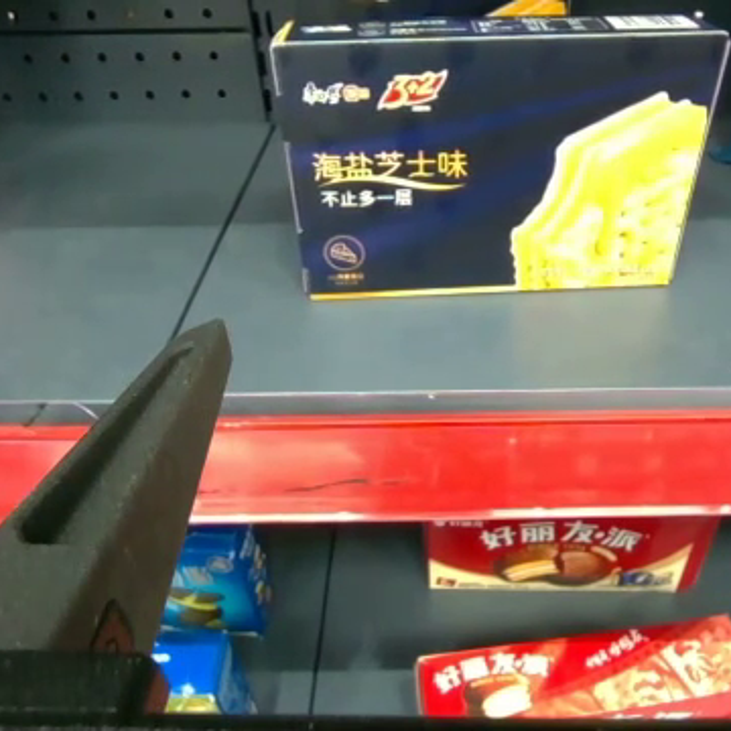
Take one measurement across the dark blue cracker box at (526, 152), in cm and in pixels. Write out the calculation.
True span: about 15.6 cm
Opposite edges: (288, 161), (702, 146)
Apparent span = sqrt((702 - 288)^2 + (161 - 146)^2) = 414 px
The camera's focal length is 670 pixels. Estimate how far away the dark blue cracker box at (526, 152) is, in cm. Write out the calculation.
Depth = focal length * true span / apparent span = 670 * 15.6 / 414 = 25.2 cm
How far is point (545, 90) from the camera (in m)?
0.23
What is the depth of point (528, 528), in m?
0.56
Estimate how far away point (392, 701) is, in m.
0.54
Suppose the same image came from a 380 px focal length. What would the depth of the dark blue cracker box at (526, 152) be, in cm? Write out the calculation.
Depth = focal length * true span / apparent span = 380 * 15.6 / 414 = 14.3 cm
